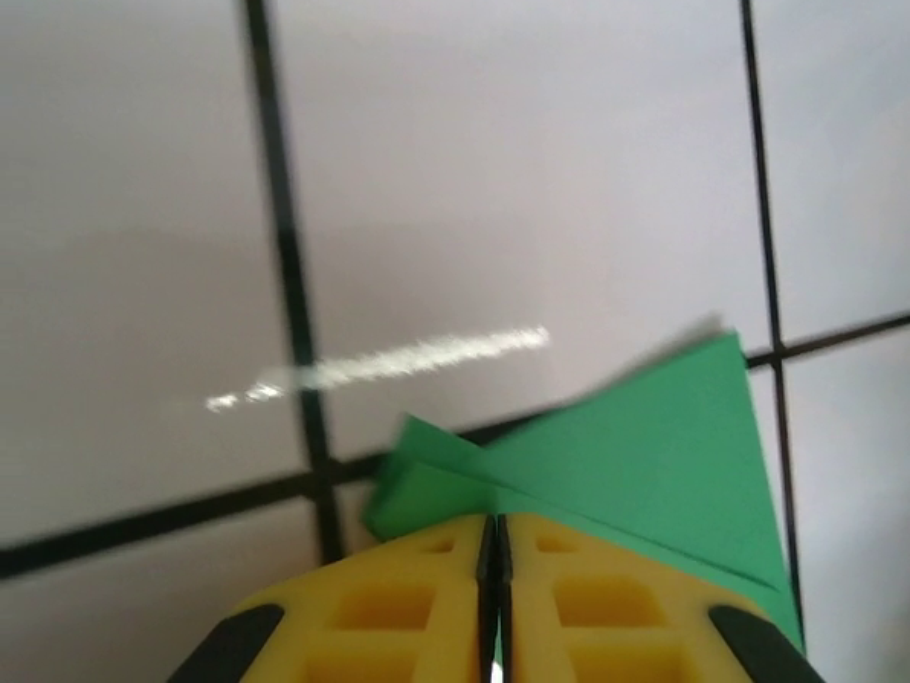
Operator: how far left-right is the tile @ <860, 32> relative to the hand
Measure in meters. Tell me briefly.
Robot: Close to 0.090 m to the right.
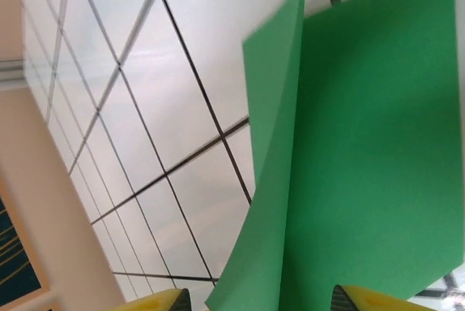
Operator: how far left-right is the green paper @ <372, 209> relative to the hand
Measure in meters. Tell me briefly.
Robot: Close to 0.047 m to the right.
